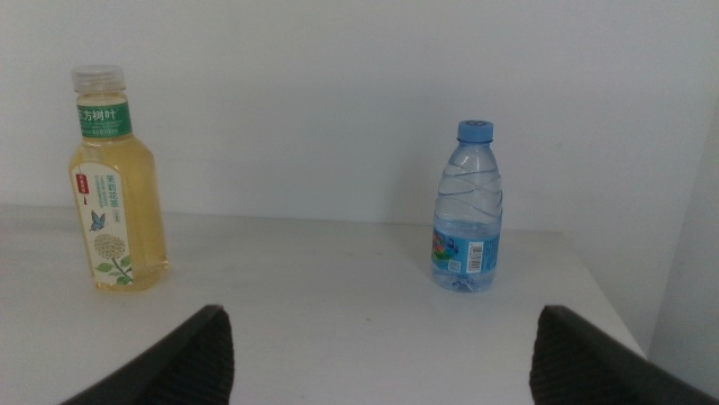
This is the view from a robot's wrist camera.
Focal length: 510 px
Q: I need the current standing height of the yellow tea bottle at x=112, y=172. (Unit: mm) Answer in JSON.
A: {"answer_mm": 202}
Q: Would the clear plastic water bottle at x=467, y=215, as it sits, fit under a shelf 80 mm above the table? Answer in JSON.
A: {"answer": false}
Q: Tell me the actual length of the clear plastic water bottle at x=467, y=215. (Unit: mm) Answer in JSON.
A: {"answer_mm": 165}
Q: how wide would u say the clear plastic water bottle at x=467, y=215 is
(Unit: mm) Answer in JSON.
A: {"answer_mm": 61}
